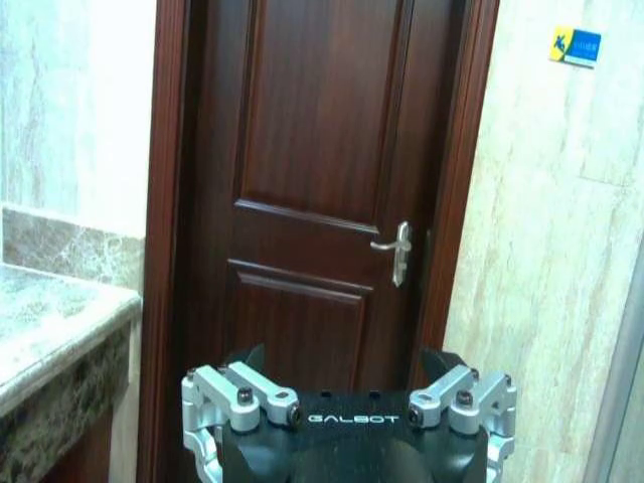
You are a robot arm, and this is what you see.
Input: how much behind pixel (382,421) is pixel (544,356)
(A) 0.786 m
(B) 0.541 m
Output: (A)
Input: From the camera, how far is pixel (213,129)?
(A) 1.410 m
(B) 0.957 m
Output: (B)
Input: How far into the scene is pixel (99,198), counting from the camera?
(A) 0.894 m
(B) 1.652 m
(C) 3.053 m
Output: (A)
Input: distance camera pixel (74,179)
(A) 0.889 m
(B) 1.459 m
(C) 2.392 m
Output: (A)
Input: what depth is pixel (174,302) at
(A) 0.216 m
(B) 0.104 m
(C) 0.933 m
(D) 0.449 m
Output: (C)
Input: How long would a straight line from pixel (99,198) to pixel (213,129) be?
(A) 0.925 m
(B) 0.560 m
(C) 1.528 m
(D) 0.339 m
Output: (D)
